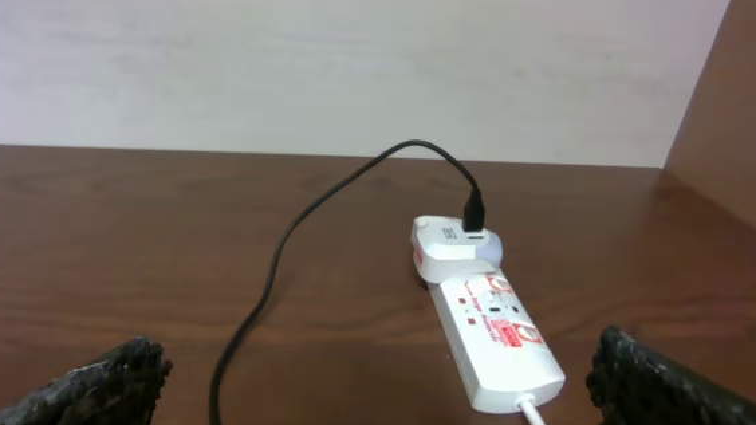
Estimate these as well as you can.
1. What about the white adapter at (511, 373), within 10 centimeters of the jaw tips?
no
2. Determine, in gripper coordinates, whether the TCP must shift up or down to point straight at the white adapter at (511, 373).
down
